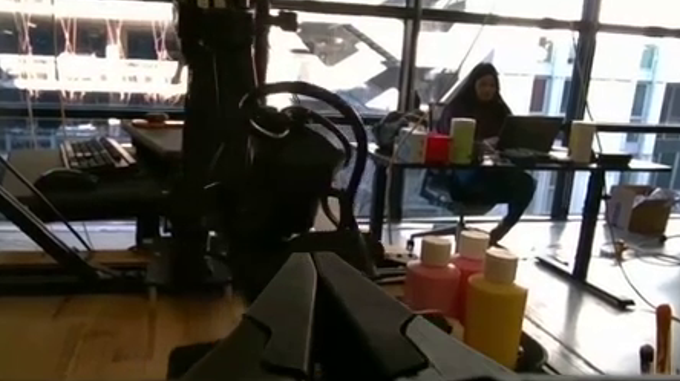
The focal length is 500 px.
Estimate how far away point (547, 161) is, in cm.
252.2
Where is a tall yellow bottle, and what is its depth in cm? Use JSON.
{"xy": [496, 297], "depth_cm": 42.2}
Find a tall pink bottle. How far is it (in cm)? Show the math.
Location: (432, 285)
Opposite edges: (408, 270), (458, 278)
Apparent span = √((458 - 408)² + (278 - 270)²) = 51 px
Physical span ≈ 4.5 cm
Depth = focal length × physical span / apparent span = 500 × 4.5 / 51 = 44.1 cm
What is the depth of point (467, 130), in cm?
235.5
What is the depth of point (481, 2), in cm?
366.5
